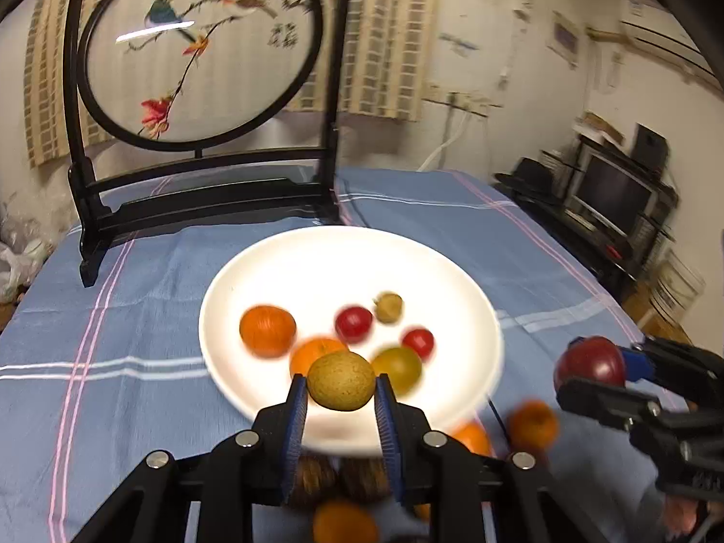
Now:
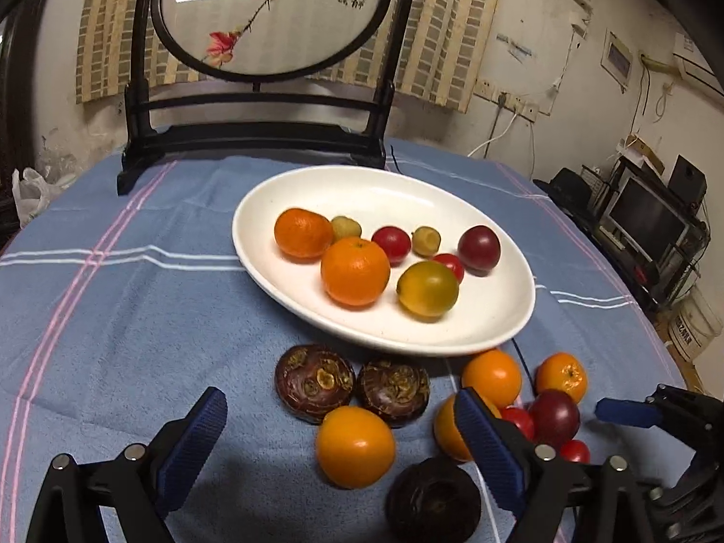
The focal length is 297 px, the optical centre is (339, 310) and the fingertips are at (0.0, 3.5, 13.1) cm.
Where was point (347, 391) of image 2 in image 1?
[332, 484]
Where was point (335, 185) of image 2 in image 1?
[293, 256]
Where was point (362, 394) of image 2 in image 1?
[345, 483]
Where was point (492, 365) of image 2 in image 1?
[463, 435]
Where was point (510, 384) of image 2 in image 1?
[479, 449]
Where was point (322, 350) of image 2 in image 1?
[305, 455]
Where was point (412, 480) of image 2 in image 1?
out of view
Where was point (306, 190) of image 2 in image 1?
[265, 269]
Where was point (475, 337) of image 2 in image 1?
[444, 411]
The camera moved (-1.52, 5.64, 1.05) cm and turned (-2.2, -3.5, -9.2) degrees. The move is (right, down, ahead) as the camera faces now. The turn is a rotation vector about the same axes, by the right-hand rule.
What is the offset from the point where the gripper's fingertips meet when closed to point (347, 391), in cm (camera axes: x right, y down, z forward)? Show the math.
In image 1: (332, 484)
Lens distortion: too large to triangulate
Estimated depth ≈ 14.7 cm
Right of the camera = (x - centre x) * depth / focal length = (347 - 339) * 14.7 / 297 = 0.4 cm
Down from the camera = (y - centre y) * depth / focal length = (391 - 310) * 14.7 / 297 = 4.0 cm
From the fingertips = (right, down, depth) - fingertips = (0.4, 4.0, 14.7) - (0.0, 3.5, 13.1) = (0.4, 0.5, 1.6) cm
If I closed now, would that point be between the fingertips? maybe
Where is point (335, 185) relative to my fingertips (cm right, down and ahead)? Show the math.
In image 1: (293, 256)
Lens distortion: too large to triangulate
Estimated depth ≈ 30.1 cm
Right of the camera ≈ -0.4 cm
Down from the camera ≈ -13.5 cm
From the fingertips = (right, down, depth) - fingertips = (-0.4, -13.5, 30.1) - (0.0, 3.5, 13.1) = (-0.4, -17.0, 17.0) cm
If I closed now, would that point be between the fingertips? no
